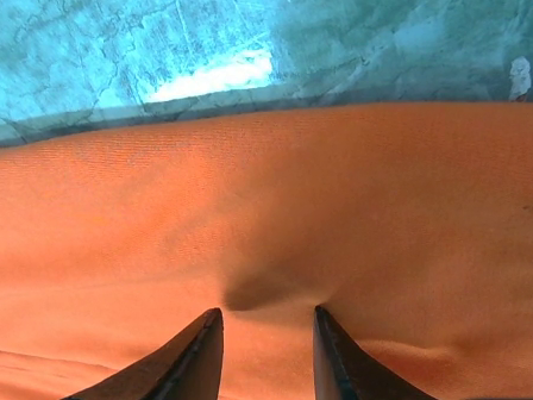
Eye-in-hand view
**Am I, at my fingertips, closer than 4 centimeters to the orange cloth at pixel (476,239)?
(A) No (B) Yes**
(A)

